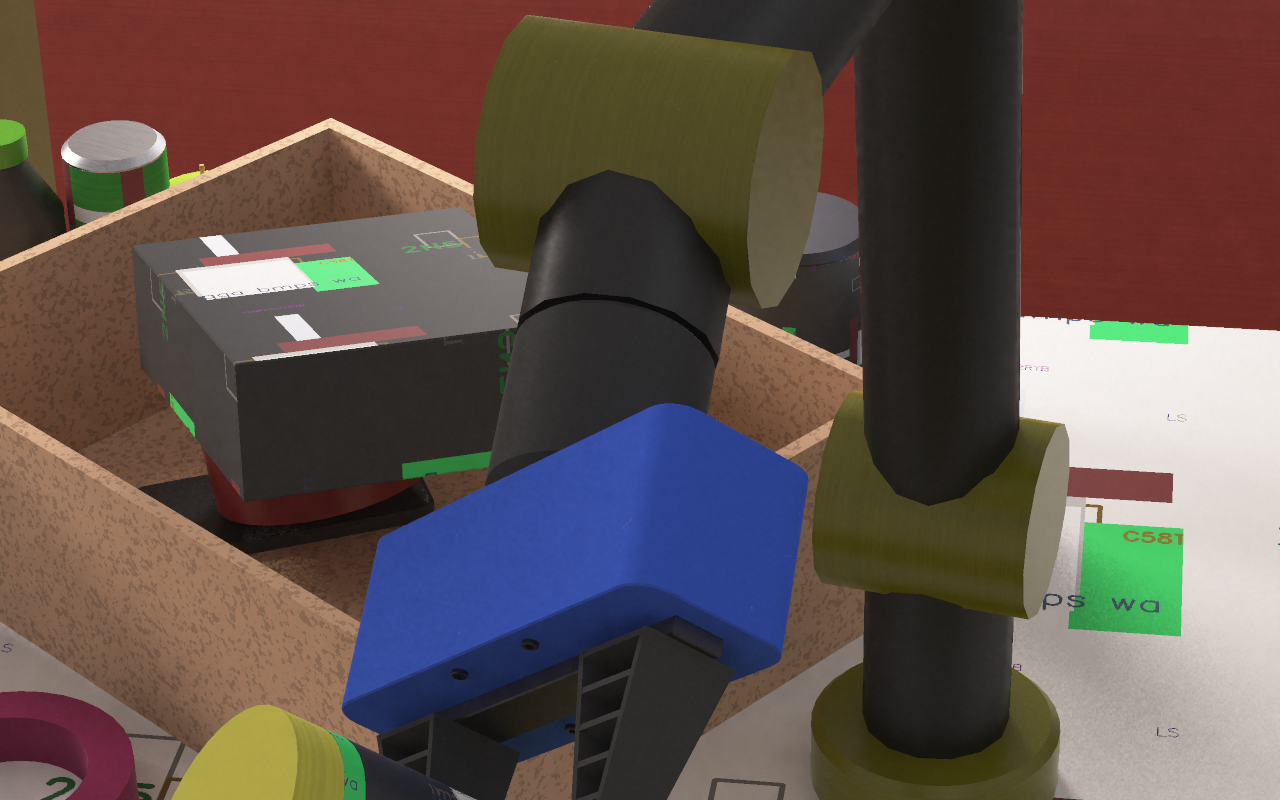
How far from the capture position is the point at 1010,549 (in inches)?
54.86

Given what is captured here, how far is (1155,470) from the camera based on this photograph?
5.663 ft

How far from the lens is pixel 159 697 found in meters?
1.547

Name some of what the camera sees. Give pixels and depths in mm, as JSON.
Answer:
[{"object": "box", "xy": [331, 348], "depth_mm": 1483}]

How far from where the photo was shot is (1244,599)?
162.9cm

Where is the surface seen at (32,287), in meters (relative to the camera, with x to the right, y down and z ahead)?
(-0.296, -0.055, 1.693)

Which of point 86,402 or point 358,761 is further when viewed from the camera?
point 86,402

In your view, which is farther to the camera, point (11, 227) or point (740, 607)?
point (11, 227)

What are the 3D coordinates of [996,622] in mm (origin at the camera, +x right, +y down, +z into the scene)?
(149, 93, 1446)

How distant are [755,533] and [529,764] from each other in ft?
1.700

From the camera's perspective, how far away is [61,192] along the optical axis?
7.522 feet

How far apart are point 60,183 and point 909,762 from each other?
3.292 feet

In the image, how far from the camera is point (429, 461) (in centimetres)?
150.8

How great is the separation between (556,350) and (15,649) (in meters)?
0.658

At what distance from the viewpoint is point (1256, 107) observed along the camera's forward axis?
2.135 m

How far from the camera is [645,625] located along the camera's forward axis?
94.3 centimetres

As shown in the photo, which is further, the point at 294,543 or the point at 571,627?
the point at 294,543

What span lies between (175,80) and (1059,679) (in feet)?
2.907
